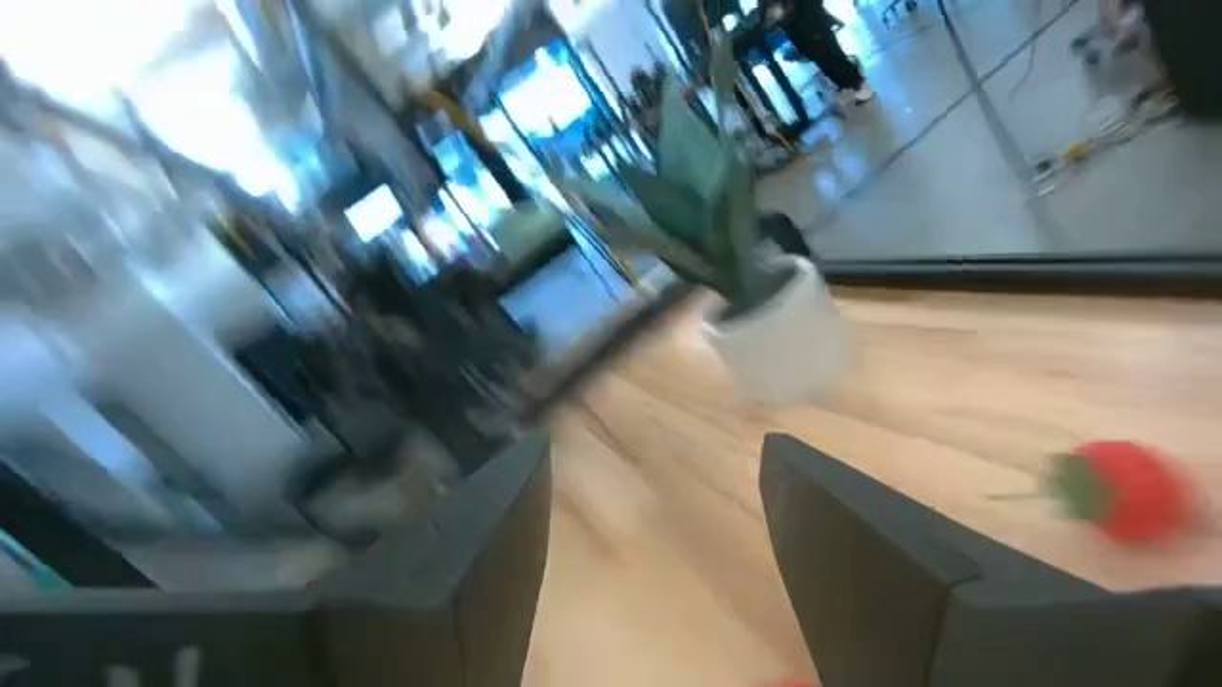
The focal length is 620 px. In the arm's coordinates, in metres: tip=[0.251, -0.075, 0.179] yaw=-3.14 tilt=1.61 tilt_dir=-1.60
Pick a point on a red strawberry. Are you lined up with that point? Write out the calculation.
Red strawberry: at (1121, 489)
Going straight down, the gripper lands: below the picture
Gap right in the picture ≈ 0.103 m
Gap up in the picture ≈ 0.108 m
Picture right, in the arm's axes = (cos(yaw), sin(yaw)) = (cos(-3.14), sin(-3.14)) = (-1.000, -0.002)
Picture up, in the arm's axes = (-sin(yaw), cos(yaw)) = (0.002, -1.000)
Move = gap right · picture right + gap up · picture up = 0.103 · (-1.000, -0.002) + 0.108 · (0.002, -1.000) = (-0.103, -0.108) m
New position = tip + move = (0.251, -0.075) + (-0.103, -0.108) = (0.148, -0.183) m
Distance to move = √((-0.103)² + (-0.108)²) = 0.149 m
Lined up (within 0.02 m)? 0.149 ≥ 0.02, so no
